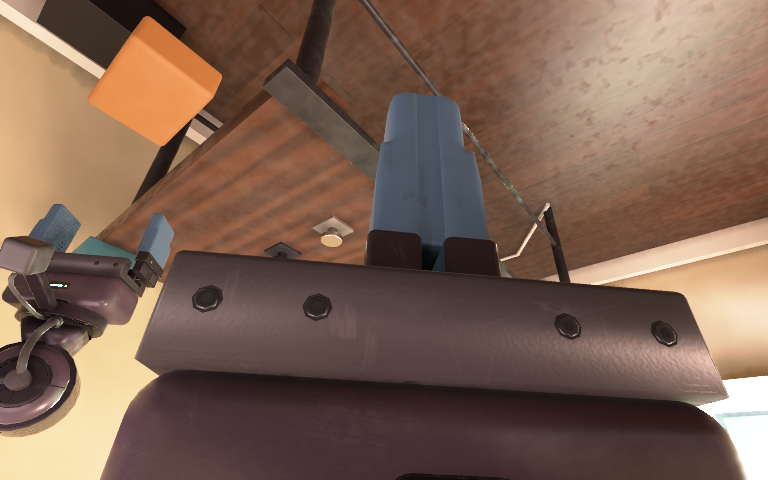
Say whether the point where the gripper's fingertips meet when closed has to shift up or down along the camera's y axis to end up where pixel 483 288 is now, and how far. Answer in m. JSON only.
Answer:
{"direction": "down", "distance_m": 0.041}

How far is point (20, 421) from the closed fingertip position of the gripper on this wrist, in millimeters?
384

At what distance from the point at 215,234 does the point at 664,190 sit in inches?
75.40

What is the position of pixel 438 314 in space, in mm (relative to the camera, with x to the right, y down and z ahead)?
(9, 13, 66)

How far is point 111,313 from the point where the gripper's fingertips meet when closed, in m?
0.379

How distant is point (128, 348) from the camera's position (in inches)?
44.21

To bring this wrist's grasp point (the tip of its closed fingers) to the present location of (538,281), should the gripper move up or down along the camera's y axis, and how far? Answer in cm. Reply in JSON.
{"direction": "down", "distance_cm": 4.0}

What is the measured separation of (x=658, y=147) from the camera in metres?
1.566

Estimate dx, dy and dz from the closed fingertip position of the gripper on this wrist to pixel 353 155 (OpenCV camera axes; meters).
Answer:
(-0.058, -0.101, 0.478)

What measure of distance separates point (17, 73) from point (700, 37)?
206.0 centimetres

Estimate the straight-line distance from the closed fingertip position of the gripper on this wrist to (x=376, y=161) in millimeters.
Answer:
496

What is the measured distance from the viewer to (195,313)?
0.201 ft

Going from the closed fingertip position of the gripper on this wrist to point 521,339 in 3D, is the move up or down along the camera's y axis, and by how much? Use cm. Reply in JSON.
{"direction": "down", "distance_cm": 4.9}

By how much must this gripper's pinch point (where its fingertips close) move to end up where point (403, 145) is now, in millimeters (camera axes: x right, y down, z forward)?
(-5, 8, -30)

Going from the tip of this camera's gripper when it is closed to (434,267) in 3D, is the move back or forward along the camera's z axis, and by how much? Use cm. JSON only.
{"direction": "back", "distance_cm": 3.8}

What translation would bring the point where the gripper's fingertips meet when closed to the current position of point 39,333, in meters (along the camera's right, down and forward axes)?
(-0.299, 0.110, 0.196)

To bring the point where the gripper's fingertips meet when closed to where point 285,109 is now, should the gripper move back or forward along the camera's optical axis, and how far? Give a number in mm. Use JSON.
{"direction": "forward", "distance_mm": 423}

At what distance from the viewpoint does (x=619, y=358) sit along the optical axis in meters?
0.065

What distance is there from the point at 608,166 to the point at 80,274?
72.36 inches

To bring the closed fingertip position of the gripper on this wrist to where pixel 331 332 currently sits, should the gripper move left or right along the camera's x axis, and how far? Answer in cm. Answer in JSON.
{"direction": "left", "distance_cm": 1.9}
